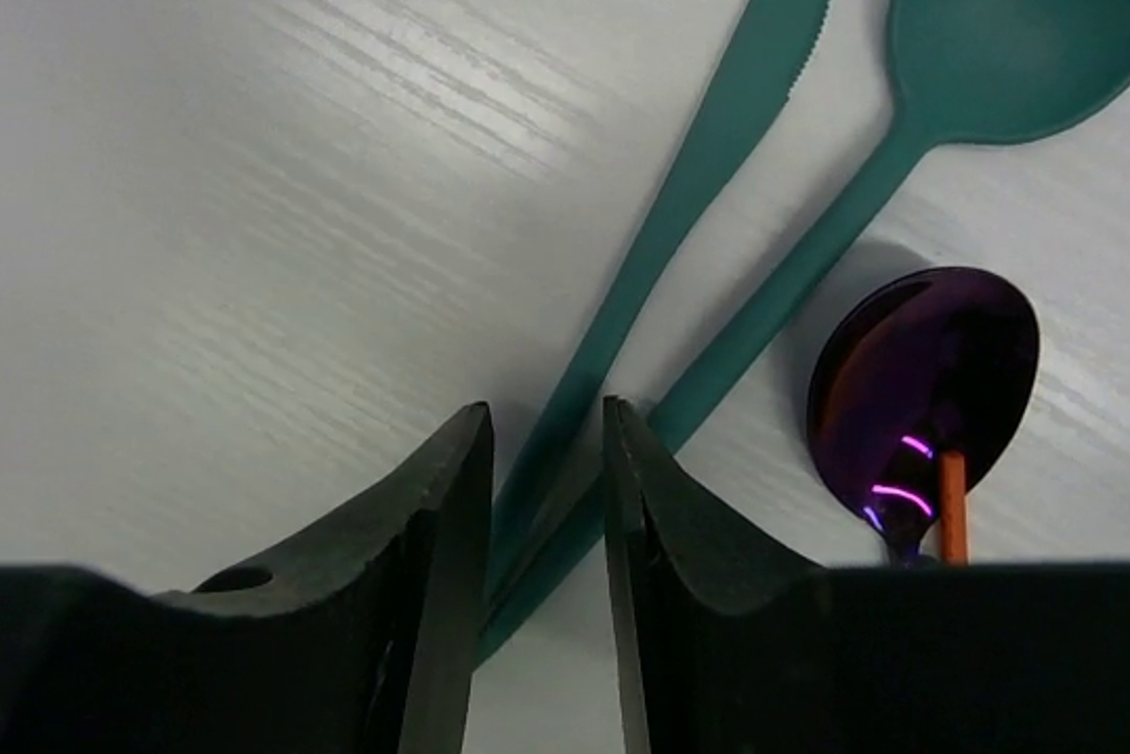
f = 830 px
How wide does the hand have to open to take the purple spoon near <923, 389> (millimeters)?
about 46 mm
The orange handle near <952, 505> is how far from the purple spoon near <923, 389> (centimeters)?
about 2.7 cm
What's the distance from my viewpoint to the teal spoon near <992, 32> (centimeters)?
about 13.2 cm
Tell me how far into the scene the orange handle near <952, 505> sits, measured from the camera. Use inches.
about 5.7 in
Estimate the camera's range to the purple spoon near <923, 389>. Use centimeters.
about 13.3 cm
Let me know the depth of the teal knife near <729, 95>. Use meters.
about 0.142 m
